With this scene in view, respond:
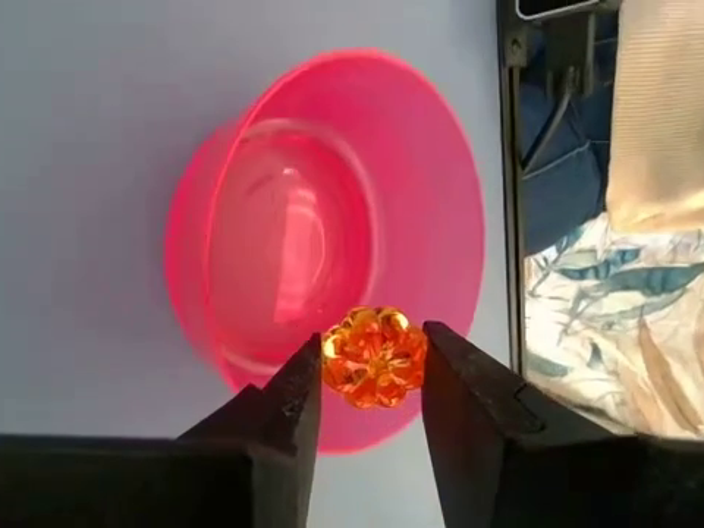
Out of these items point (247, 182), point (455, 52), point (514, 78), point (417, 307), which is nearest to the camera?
point (247, 182)

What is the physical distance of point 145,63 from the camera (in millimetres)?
132

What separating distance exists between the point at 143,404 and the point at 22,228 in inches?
2.41

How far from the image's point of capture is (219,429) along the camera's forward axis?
60mm

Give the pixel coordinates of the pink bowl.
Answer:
[429,162]

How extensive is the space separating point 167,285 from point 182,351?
0.022 meters

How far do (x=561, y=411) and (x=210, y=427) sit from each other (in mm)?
49

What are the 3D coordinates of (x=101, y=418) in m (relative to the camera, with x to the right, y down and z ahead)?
(-0.072, 0.045, 0.131)

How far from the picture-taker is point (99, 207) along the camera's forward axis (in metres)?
0.126

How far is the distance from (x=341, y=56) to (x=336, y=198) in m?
0.066

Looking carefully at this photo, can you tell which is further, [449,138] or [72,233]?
[449,138]

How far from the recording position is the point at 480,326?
0.909 ft

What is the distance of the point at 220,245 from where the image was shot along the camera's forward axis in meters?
0.152

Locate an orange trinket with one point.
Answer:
(374, 357)

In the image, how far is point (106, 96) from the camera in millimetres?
125

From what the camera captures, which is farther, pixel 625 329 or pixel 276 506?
pixel 625 329

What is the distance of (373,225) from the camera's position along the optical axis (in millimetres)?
190

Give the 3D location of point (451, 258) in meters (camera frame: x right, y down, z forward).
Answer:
(0.037, -0.002, 0.182)

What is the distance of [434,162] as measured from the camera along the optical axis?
0.552 ft
